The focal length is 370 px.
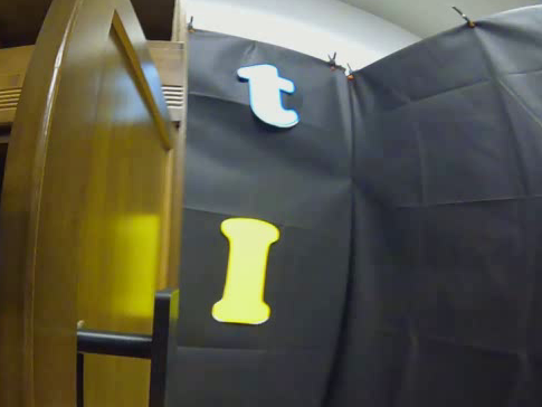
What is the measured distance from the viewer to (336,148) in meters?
1.194

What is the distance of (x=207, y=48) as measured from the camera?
1116 millimetres

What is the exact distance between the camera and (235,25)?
48.88 inches

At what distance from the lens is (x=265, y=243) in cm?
101.8

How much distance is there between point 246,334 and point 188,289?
0.758 feet

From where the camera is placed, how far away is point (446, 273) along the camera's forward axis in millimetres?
806

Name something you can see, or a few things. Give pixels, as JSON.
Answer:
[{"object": "open door", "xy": [84, 240]}]

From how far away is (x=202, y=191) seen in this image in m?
0.969

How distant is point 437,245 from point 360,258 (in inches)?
11.50

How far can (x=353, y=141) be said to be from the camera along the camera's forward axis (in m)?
1.225

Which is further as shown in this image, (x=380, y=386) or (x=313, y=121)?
(x=313, y=121)

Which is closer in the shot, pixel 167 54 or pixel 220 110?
pixel 167 54

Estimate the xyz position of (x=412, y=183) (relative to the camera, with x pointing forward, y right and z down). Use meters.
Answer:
(0.964, 0.405, -0.080)

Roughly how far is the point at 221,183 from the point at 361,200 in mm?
452

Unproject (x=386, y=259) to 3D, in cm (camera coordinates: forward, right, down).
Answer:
(99.7, 34.0, 16.3)

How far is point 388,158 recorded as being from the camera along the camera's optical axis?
106.6cm

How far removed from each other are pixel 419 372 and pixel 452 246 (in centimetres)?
35.7
